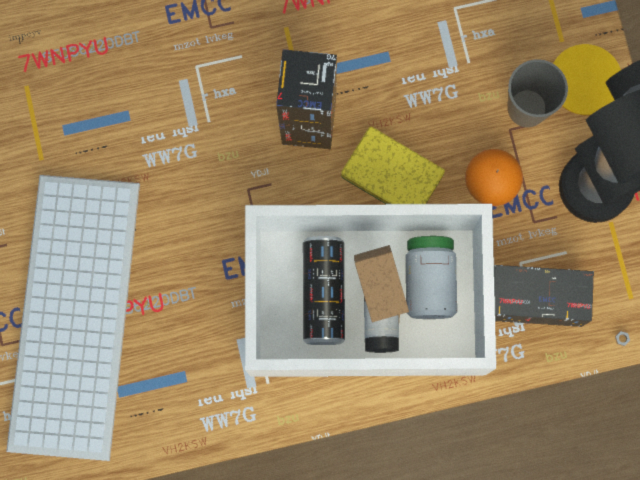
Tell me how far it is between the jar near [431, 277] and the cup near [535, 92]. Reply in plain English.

Best guess: 1.0 ft.

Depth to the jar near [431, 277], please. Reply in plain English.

Close to 5.9 ft.

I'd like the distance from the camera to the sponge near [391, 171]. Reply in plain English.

The camera is 6.1 ft from the sponge near [391, 171].

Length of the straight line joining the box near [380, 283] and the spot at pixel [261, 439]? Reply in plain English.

Somewhere around 0.9 ft.

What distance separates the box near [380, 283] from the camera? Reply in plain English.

Maybe 5.6 ft.

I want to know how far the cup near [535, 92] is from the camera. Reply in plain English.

6.2 ft.

